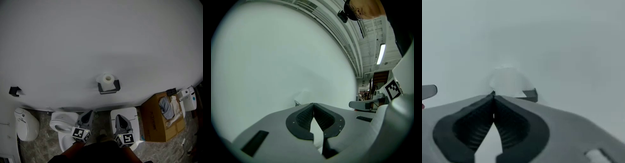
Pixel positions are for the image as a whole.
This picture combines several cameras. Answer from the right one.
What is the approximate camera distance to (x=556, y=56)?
0.377 metres

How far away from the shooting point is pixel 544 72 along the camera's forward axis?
0.388 m

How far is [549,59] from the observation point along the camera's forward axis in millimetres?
379

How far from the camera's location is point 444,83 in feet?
1.311

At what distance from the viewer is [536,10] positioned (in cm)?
33.7

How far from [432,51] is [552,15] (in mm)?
661

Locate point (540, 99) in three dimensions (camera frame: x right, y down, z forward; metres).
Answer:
(0.069, 0.072, 0.410)

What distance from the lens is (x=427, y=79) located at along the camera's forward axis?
398mm

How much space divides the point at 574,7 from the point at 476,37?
463mm

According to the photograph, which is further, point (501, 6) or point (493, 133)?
point (493, 133)

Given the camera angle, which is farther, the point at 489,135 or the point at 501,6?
the point at 489,135

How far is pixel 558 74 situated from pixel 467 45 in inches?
16.34

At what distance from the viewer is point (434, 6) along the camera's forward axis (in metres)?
0.297

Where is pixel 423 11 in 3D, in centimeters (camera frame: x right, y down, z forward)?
(-68.7, -45.1, 29.7)

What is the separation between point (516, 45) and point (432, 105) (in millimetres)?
603

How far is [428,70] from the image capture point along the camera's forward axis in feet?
1.267

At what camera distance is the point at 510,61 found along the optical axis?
378mm

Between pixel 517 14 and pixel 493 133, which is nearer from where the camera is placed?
pixel 517 14

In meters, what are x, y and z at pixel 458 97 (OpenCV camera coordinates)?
(-0.309, 0.100, 0.412)

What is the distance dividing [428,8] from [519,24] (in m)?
0.670

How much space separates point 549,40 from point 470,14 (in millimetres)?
391
